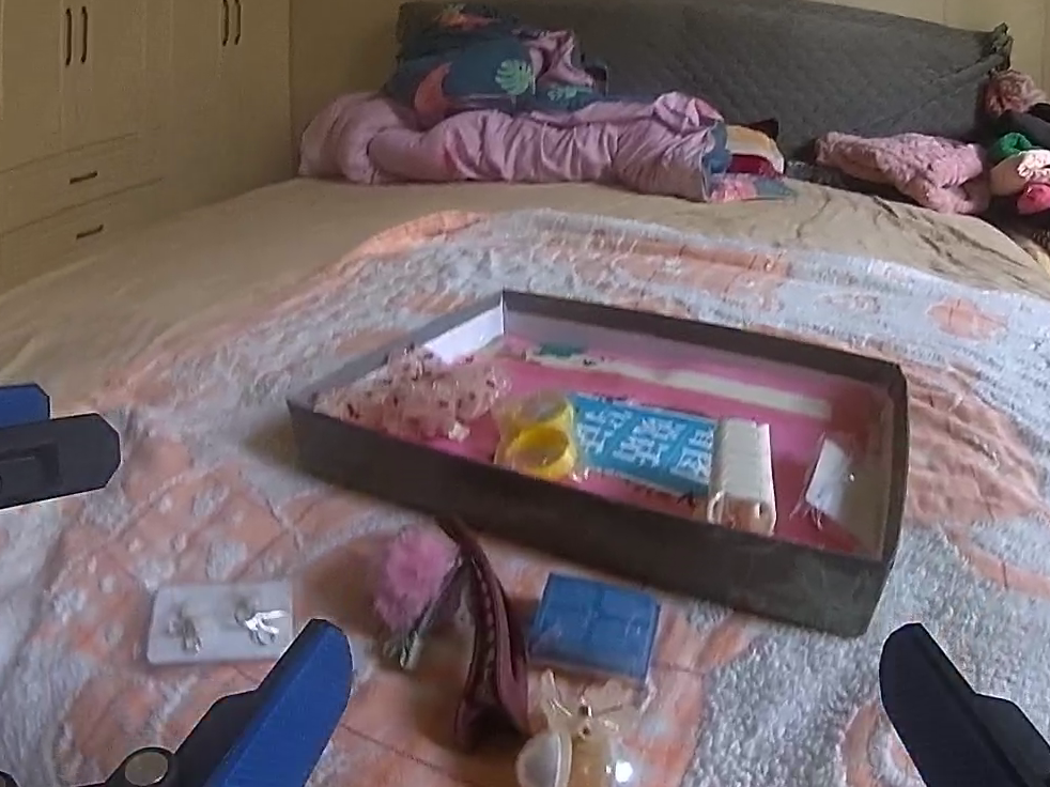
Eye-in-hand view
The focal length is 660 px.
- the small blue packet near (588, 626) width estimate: 0.042 m.
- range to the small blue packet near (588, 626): 0.221 m.
